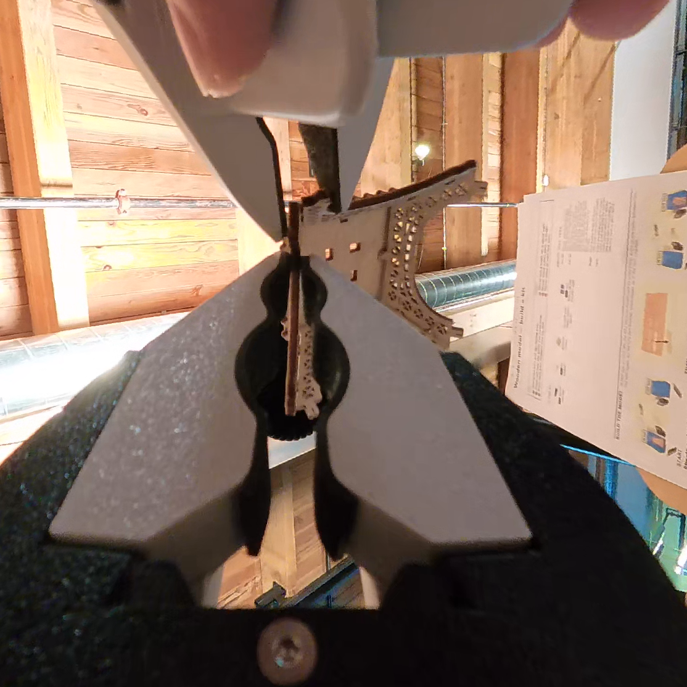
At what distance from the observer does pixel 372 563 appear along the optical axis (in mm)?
75

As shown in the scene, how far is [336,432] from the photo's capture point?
81 mm

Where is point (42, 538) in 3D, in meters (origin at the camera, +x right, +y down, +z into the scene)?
(-0.039, 0.025, 0.062)

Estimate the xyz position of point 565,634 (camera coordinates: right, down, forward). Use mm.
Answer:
(24, 32, 60)

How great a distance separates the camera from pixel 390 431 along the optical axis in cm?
8.2

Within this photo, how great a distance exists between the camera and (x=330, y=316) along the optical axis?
10.7 centimetres

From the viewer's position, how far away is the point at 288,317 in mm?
131

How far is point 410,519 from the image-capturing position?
0.228 feet

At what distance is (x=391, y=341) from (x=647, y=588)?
5.3 centimetres

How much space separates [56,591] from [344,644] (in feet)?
0.112

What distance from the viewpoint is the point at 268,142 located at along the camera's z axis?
10.4 cm

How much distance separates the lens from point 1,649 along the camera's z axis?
0.170ft

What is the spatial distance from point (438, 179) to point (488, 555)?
0.388ft

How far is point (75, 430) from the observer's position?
7.6 centimetres

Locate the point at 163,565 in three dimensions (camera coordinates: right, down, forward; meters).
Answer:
(-0.022, 0.027, 0.061)
